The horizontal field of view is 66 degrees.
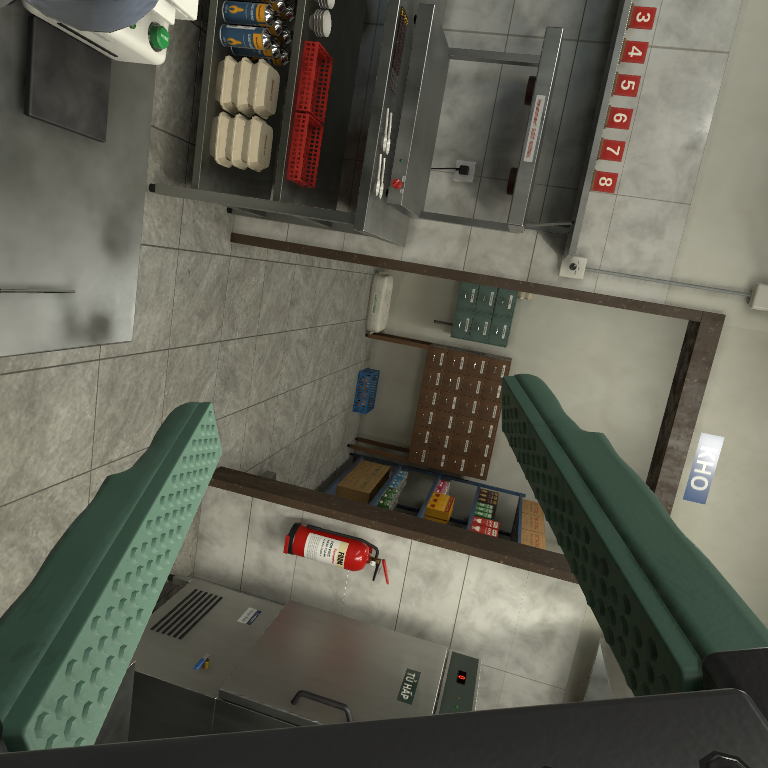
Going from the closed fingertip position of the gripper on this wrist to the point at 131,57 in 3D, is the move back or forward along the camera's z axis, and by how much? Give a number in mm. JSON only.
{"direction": "forward", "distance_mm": 539}

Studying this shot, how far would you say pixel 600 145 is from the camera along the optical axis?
210.2 cm

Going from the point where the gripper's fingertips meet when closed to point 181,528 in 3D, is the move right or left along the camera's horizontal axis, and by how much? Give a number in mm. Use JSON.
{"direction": "left", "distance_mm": 38}

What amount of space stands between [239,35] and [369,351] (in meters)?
3.98

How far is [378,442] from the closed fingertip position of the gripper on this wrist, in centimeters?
589.0

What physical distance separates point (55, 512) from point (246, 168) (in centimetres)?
141.7

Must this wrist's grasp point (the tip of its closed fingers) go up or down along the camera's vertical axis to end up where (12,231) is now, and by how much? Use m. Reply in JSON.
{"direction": "up", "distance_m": 0.180}

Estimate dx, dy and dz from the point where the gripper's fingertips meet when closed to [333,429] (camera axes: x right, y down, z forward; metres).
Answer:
(-0.441, 0.395, 5.046)

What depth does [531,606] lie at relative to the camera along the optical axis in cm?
272.7

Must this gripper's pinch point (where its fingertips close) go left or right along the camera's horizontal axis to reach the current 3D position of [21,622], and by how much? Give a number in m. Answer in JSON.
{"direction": "left", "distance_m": 0.048}

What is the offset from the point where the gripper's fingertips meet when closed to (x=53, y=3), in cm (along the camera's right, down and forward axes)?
(-19.4, -24.0, 19.0)

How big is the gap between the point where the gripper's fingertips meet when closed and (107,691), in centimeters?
9.3

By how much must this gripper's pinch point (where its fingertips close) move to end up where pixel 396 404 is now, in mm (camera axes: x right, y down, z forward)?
(134, 200, 5807)

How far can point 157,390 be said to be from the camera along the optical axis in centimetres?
247.8

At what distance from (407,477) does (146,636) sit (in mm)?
3838

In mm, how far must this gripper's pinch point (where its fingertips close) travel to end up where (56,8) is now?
361

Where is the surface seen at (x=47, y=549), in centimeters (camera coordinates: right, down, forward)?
(-116.7, 57.4, 203.6)

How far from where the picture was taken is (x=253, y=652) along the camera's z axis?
2371 millimetres

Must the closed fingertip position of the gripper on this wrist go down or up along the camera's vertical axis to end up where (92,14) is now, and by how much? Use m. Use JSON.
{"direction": "up", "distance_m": 0.252}

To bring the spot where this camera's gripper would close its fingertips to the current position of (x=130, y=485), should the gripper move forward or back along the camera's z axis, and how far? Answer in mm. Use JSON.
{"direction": "back", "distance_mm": 45}
